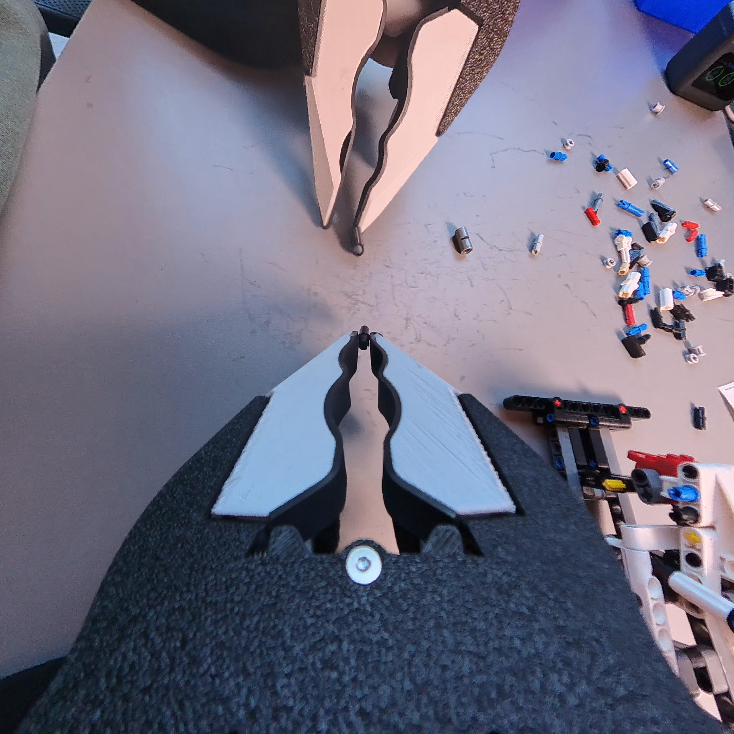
Q: Is the spot at pixel (556, 495) set back farther from the camera than the spot at pixel (453, 31)? (Y/N)
A: N
Q: The spot at pixel (70, 516) — depth?
A: 0.123 m
Q: Please verify whether the lens is less than 0.08 m from the spot at pixel (390, 377). (Y/N)
A: N
